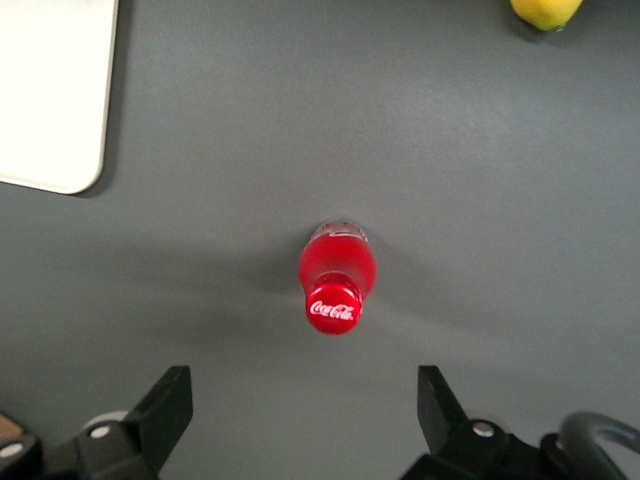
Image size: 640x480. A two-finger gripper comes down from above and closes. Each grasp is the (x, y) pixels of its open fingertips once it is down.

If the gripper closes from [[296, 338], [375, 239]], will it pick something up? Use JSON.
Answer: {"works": true}

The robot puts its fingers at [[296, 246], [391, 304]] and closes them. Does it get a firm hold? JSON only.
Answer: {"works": true}

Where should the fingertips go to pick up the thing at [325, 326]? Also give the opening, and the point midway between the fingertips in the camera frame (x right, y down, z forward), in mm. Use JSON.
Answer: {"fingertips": [[288, 276], [385, 277]], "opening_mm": 51, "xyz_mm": [7, 19, 202]}

